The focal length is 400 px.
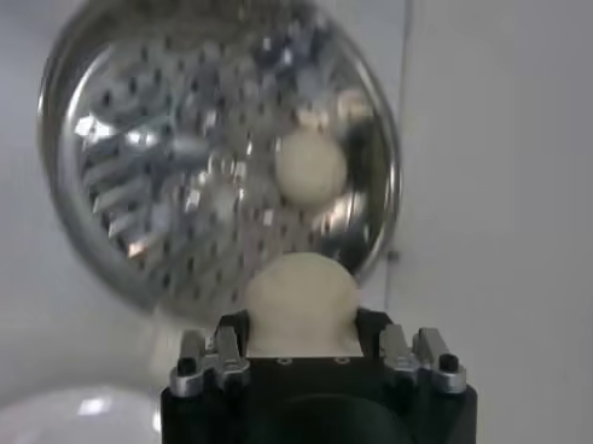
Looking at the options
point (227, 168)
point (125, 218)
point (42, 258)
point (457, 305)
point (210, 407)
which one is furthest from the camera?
point (457, 305)

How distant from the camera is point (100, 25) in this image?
0.963 feet

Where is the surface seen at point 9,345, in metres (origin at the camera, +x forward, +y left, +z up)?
(0.394, 0.295, -0.127)

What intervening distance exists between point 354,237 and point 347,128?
11.0cm

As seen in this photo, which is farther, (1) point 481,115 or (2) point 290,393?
(1) point 481,115

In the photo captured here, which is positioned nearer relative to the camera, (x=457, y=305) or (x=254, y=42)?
(x=254, y=42)

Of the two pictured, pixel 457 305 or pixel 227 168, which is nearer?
pixel 227 168

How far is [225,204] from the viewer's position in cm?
36.5

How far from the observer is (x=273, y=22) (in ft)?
1.213

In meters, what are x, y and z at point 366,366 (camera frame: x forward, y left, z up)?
(0.160, -0.028, -0.058)

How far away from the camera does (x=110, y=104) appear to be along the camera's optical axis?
32.3 centimetres

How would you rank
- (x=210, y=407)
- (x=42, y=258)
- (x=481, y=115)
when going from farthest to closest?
(x=481, y=115)
(x=42, y=258)
(x=210, y=407)

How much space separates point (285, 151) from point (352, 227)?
97 mm

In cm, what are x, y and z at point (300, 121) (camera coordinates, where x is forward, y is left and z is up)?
(39.7, -0.3, 10.0)

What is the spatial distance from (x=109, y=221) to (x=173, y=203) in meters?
0.054

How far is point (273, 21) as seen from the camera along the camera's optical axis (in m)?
0.369

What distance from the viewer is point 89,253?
0.993 ft

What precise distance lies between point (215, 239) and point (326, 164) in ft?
0.415

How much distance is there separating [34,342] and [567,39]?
100.8 cm

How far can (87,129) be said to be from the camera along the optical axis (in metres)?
0.315

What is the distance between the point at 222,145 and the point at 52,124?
0.138 meters

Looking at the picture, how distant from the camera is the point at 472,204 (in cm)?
65.9

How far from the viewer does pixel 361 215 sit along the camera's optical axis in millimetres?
385
